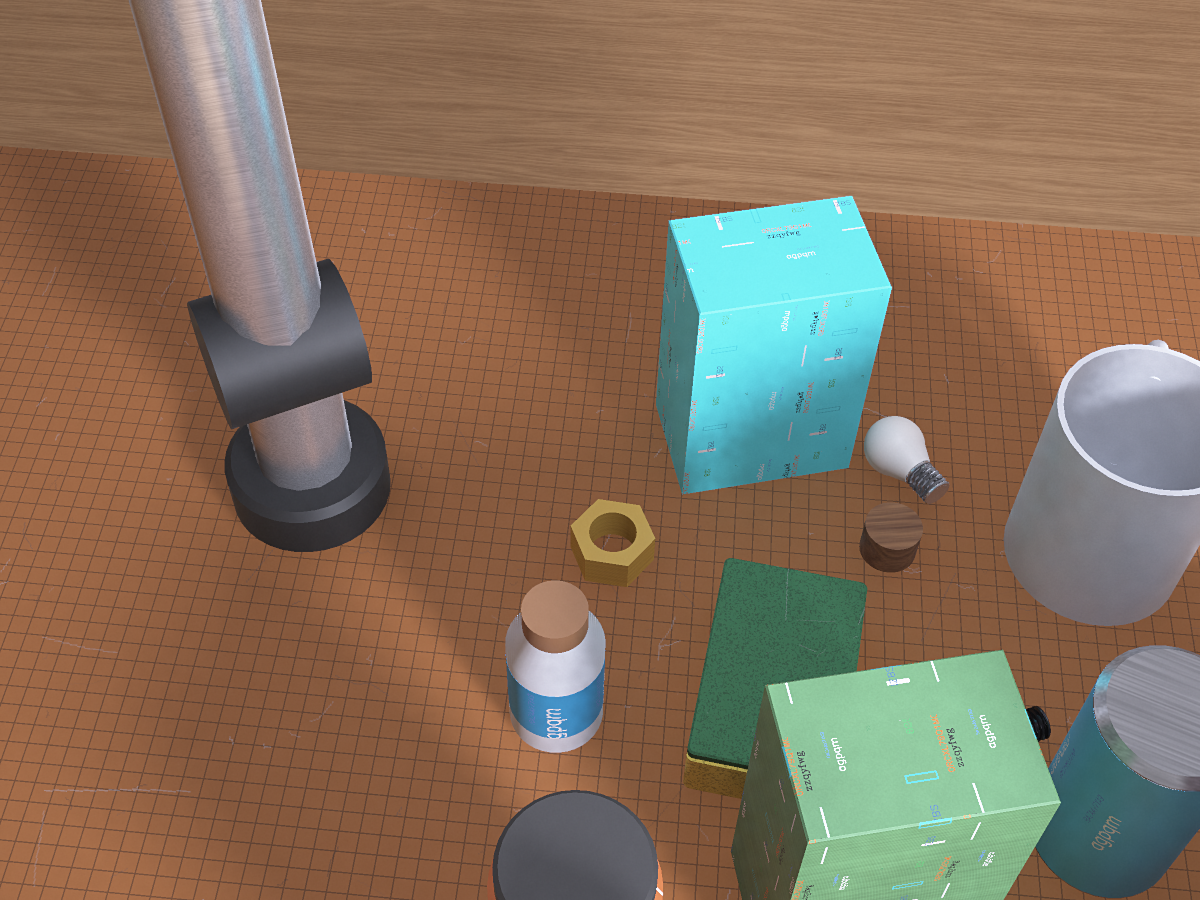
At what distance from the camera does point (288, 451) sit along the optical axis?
77.4 cm

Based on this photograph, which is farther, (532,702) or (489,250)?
(489,250)

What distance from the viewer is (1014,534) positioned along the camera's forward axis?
0.809 m

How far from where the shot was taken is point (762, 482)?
851 millimetres

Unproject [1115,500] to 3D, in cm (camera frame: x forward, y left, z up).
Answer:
(72.2, -23.9, -2.3)

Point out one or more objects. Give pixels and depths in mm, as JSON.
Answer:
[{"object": "mug", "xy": [1102, 518], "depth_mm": 735}, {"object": "bulb", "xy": [904, 456], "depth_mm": 831}]

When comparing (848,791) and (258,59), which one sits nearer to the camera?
(848,791)

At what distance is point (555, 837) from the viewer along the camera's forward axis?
573 millimetres

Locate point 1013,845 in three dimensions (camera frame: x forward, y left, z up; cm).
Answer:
(59.5, -15.8, -15.1)

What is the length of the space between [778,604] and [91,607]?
349 millimetres

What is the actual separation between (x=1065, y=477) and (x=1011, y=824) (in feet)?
0.712

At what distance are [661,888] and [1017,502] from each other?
12.84 inches

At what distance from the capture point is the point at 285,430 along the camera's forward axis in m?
0.760

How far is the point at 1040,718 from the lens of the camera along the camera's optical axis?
29.23 inches

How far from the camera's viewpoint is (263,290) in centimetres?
69.0

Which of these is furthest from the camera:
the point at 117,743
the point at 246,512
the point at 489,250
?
the point at 489,250

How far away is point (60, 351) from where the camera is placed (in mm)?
900

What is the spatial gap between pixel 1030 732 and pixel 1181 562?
0.740 feet
